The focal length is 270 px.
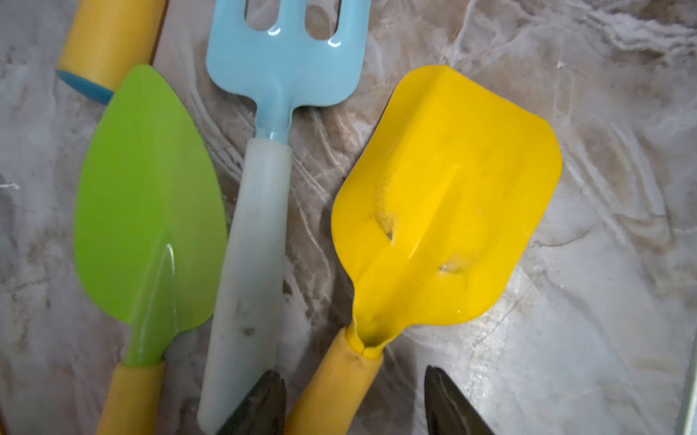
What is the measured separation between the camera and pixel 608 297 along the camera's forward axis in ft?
0.336

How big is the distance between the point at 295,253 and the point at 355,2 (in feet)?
0.334

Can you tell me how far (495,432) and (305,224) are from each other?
0.362ft

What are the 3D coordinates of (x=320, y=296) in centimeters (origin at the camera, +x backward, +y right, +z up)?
(-11.4, -1.2, -3.2)

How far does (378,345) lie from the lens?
3.34 inches

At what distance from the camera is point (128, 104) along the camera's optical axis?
11.5cm

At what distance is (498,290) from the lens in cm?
8.8

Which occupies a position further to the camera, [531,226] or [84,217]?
[84,217]

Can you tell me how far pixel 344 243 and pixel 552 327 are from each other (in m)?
0.089

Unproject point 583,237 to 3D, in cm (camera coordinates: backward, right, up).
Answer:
(-10.5, 9.4, -0.8)

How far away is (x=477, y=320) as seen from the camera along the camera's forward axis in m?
0.107

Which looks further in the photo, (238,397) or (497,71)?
(497,71)

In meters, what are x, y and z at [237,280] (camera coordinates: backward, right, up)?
(-0.098, -0.040, -0.021)

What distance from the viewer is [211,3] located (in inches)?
5.20

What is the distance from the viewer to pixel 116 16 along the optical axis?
114mm

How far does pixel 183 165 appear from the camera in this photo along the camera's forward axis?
114 mm

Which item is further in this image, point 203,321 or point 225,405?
point 203,321

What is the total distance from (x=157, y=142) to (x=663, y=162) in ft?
0.667

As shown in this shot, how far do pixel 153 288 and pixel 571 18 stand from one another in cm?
20.5

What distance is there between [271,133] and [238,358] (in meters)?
0.079

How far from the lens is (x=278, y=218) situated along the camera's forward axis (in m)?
0.104
